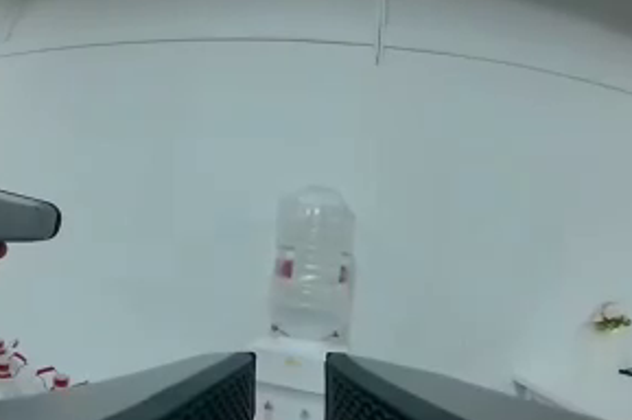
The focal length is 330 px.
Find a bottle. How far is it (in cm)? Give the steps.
Position in the image: (311, 287)
Edges: (277, 262), (351, 264)
Size in the image = sqrt((351 - 277)^2 + (264 - 262)^2) = 74 px
Actual size: about 23.4 cm
Depth = focal length * actual size / size in the image = 330 * 23.4 / 74 = 104.4 cm
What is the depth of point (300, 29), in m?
1.498
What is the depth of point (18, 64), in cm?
172.7
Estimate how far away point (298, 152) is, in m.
1.352
